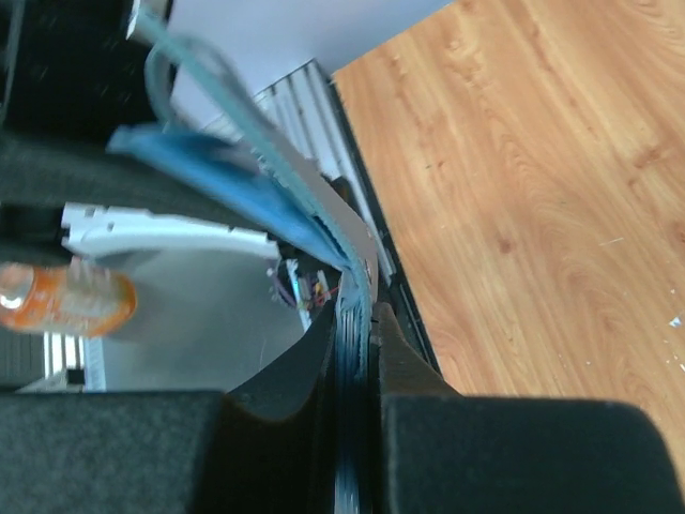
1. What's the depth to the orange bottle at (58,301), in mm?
602 millimetres
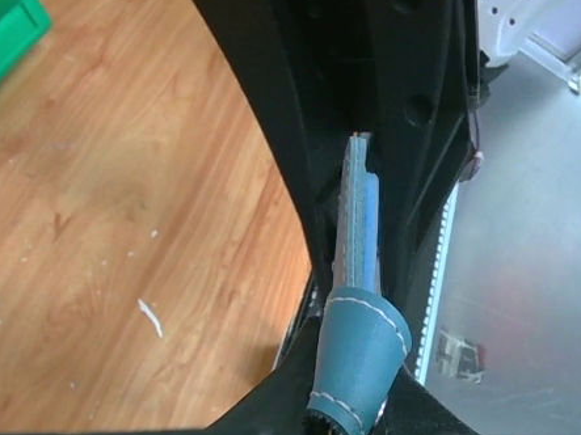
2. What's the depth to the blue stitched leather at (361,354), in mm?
93 millimetres
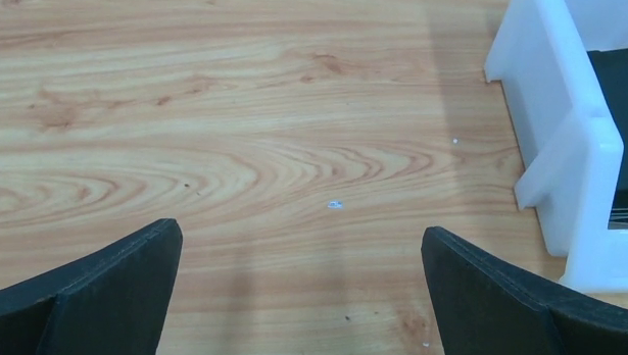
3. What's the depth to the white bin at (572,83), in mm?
182 millimetres
